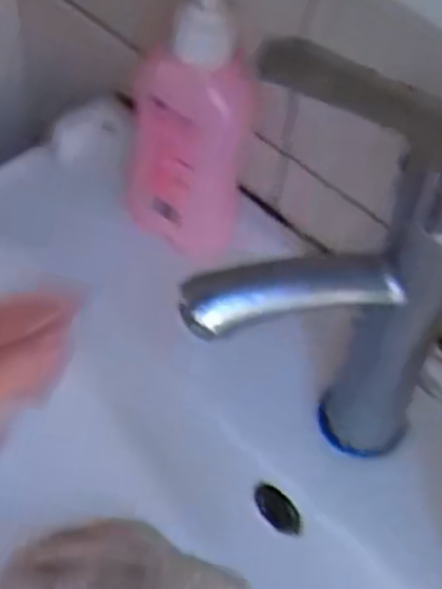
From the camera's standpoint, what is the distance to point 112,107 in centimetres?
61.1

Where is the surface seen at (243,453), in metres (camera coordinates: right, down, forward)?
(0.013, 0.091, 0.470)

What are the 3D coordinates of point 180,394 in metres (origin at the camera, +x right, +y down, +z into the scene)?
(-0.023, 0.059, 0.483)

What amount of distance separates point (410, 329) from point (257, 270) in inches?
3.89

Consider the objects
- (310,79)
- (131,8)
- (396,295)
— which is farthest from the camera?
(131,8)

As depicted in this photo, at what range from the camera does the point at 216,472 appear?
0.471 metres

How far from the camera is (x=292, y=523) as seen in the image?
447mm

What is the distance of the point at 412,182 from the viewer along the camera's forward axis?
0.346m

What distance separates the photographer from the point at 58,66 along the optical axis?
64.9 centimetres

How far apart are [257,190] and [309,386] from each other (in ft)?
0.460

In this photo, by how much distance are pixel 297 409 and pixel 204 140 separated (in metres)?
0.155

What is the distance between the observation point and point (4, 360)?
33.7 centimetres

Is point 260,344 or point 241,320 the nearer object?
point 241,320

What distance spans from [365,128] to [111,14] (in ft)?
0.709

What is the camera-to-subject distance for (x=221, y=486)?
469 millimetres

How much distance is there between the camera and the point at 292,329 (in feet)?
1.521

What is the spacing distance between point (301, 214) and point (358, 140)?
7.1cm

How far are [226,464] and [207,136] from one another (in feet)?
0.594

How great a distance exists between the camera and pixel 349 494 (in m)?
0.449

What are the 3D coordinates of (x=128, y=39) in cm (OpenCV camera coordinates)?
(-6.1, -16.7, 58.6)

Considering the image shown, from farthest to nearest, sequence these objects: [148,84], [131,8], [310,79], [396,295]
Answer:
[131,8] > [148,84] > [396,295] > [310,79]

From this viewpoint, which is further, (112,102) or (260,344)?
(112,102)

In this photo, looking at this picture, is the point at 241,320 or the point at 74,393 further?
the point at 74,393
